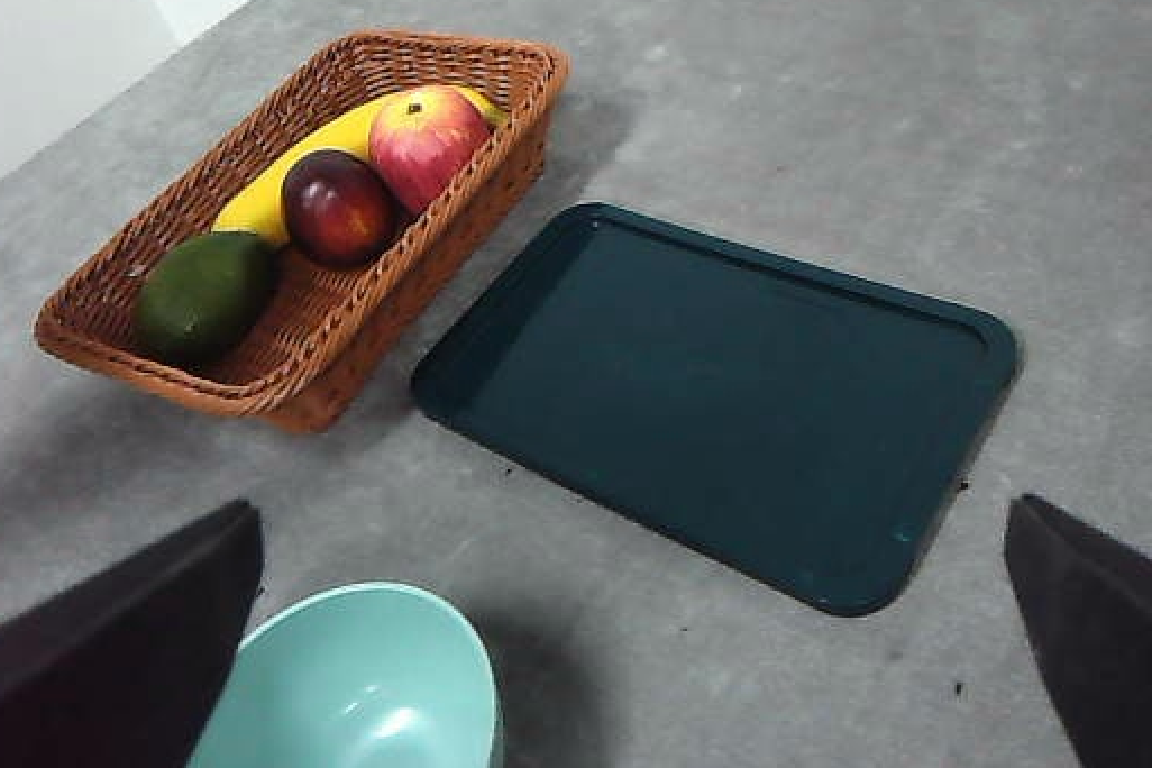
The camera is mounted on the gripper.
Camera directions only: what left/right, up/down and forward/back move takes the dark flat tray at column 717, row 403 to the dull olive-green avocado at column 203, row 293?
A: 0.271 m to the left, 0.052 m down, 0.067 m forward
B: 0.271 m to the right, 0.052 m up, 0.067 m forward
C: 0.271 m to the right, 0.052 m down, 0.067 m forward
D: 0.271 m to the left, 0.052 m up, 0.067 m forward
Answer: D: 0.271 m to the left, 0.052 m up, 0.067 m forward
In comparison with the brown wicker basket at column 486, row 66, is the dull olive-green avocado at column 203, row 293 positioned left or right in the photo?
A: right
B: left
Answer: B: left
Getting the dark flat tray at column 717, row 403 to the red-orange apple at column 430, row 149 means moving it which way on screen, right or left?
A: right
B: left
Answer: B: left
